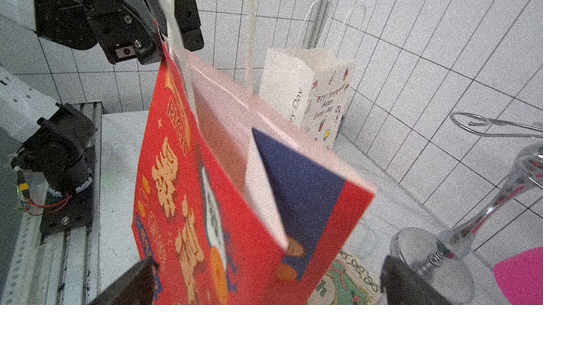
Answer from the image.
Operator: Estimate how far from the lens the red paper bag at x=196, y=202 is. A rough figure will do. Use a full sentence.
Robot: The distance between the lens and the red paper bag at x=196, y=202 is 126 mm.
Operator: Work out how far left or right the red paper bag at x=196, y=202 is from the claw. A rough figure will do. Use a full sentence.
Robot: The lateral shift required before the jaws line up with the red paper bag at x=196, y=202 is 39 mm left.
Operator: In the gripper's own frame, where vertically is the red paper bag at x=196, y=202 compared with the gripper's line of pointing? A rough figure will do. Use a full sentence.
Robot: In the wrist camera image, the vertical offset of the red paper bag at x=196, y=202 from the gripper's pointing line is 4 mm up.
